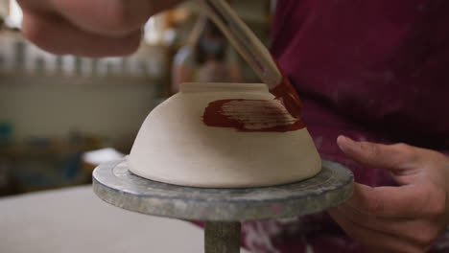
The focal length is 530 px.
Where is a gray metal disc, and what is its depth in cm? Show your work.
Position in the image: (222, 199)
Endpoints: (95, 192), (348, 197)
Size in pixels = √((348 - 95)² + (197 - 192)²) = 253 px
Physical size ≈ 18.5 cm
Depth = focal length · physical size / size in pixels = 530 · 18.5 / 253 = 38.8 cm
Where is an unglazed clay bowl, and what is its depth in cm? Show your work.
Position in the image: (223, 139)
Endpoints: (136, 137), (313, 143)
Size in pixels = √((313 - 136)² + (143 - 137)²) = 177 px
Physical size ≈ 14.5 cm
Depth = focal length · physical size / size in pixels = 530 · 14.5 / 177 = 43.4 cm
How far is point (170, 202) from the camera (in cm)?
37.4
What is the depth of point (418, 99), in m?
0.601
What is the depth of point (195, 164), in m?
0.421
